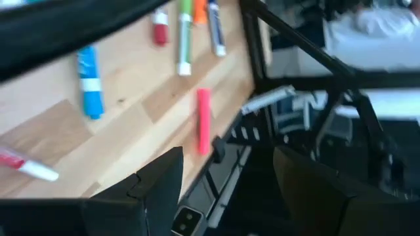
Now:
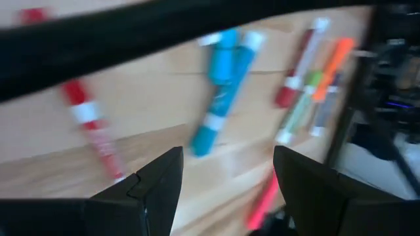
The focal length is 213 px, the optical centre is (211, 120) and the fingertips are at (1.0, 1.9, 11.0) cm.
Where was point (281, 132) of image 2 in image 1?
[179, 66]
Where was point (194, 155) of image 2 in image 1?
[91, 119]
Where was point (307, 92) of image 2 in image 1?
[185, 21]
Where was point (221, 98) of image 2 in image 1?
[83, 61]
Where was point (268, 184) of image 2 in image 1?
[200, 112]
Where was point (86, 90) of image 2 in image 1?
out of view
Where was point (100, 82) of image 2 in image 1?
out of view
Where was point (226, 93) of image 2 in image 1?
[85, 55]
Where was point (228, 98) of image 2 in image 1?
[90, 58]
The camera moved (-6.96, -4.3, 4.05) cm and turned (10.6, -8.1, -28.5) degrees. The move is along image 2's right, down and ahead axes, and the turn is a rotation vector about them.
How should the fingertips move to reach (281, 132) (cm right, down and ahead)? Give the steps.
Same point in image 1: (179, 66)
Lens distortion: small
Corrected for the turn = (179, 66) rotated by (-10.6, 8.1, 28.5) degrees = (228, 104)
Shift in x = 228 - 281 = -53 px
Pixels from centre = 228 - 211 = 17 px
Depth = (focal length * move right - pixels from centre * move ahead) / shift = (213 * (-6.96) - 17 * 4.05) / (-53) = (-1482.48 - 68.85) / (-53) = -1551.33 / (-53) = 29.3 cm
Right of the camera ≈ 9.7 cm
Down from the camera ≈ 1.8 cm
From the fingertips = (right, down, depth) - fingertips = (9.7, 1.8, 29.3) - (1.0, 1.9, 11.0) = (8.7, -0.1, 18.3) cm
Between the fingers? no
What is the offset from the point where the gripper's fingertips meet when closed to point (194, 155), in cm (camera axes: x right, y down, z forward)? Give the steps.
Same point in image 1: (91, 119)
Lens distortion: small
Corrected for the turn = (91, 119) rotated by (-10.6, 8.1, 28.5) degrees = (132, 109)
Shift in x = 132 - 194 = -62 px
Pixels from centre = 132 - 211 = -79 px
Depth = (focal length * move right - pixels from centre * move ahead) / shift = (213 * (-6.96) - (-79) * 4.05) / (-62) = (-1482.48 - (-319.95)) / (-62) = -1162.53 / (-62) = 18.8 cm
Right of the camera = (x - centre x) * depth / focal length = (194 - 211) * 18.8 / 213 = -1.5 cm
Down from the camera = (y - centre y) * depth / focal length = (155 - 120) * 18.8 / 213 = 3.1 cm
From the fingertips = (right, down, depth) - fingertips = (-1.5, 3.1, 18.8) - (1.0, 1.9, 11.0) = (-2.5, 1.2, 7.8) cm
Between the fingers? no
